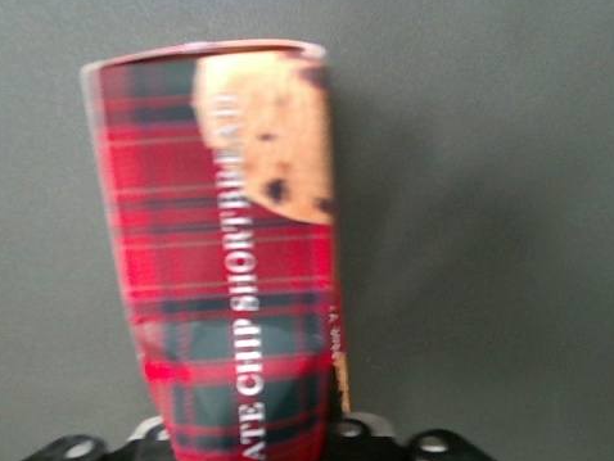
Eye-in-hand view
Give an estimate of the distance between the red cookie box at pixel (236, 283) and the point at (41, 129).
4.4 inches

Along the viewing direction, how far away is the point at (206, 122)?
3.5 inches

which one closer to camera, the point at (40, 16) or the red cookie box at pixel (236, 283)?
The red cookie box at pixel (236, 283)

how far is it the point at (206, 122) to the point at (40, 16)
4.2 inches

